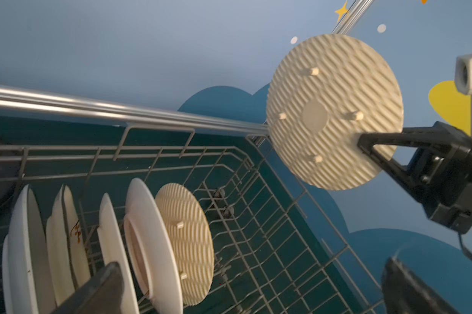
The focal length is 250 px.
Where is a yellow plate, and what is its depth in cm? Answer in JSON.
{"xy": [331, 113], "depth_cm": 28.6}
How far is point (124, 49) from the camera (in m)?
0.54
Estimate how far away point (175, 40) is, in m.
0.59
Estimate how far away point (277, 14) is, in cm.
69.8
